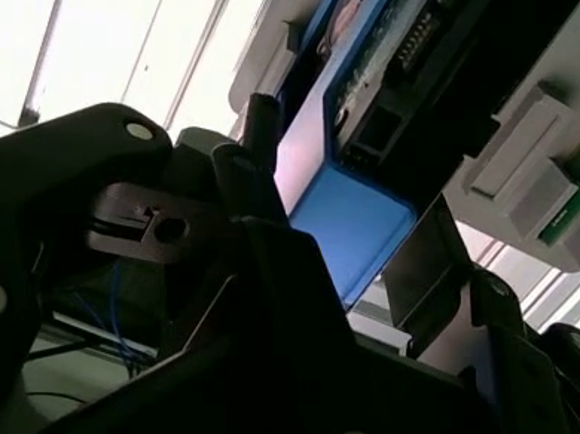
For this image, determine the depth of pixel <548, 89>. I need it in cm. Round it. 25 cm.
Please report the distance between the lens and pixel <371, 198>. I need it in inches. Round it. 5 in.
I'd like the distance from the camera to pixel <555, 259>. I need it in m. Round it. 0.31 m.
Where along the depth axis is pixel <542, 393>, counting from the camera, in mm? 88 mm.
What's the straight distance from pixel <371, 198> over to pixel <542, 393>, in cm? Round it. 5 cm.
